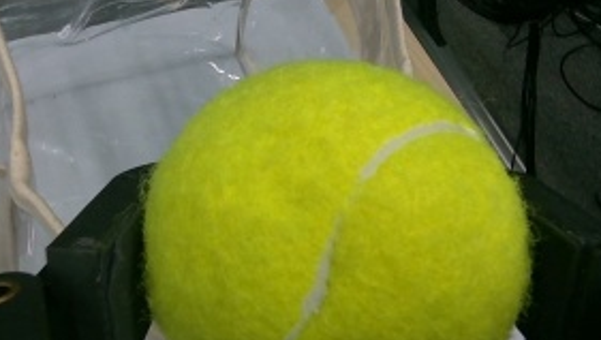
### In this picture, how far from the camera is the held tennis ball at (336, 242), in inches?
Approximately 2.3 in.

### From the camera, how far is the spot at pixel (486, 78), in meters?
Approximately 1.438 m.

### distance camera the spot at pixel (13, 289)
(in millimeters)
Approximately 63 mm.

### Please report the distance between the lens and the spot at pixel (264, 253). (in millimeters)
Approximately 60 mm.

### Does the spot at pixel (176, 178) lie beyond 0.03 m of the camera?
Yes.

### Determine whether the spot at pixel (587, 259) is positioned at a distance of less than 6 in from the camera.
Yes.

